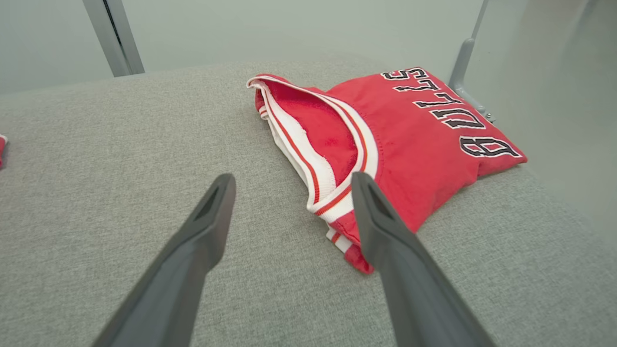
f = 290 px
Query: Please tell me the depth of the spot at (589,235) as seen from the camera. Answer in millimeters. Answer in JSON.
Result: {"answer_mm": 222}
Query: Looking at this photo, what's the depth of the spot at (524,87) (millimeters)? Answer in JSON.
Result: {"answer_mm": 1648}
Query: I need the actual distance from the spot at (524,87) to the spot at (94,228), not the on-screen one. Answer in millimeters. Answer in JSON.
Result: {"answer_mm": 2034}
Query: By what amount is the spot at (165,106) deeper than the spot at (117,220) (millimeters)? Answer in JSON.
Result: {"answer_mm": 110}
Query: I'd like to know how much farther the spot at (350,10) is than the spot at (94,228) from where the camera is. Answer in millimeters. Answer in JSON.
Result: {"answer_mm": 573}
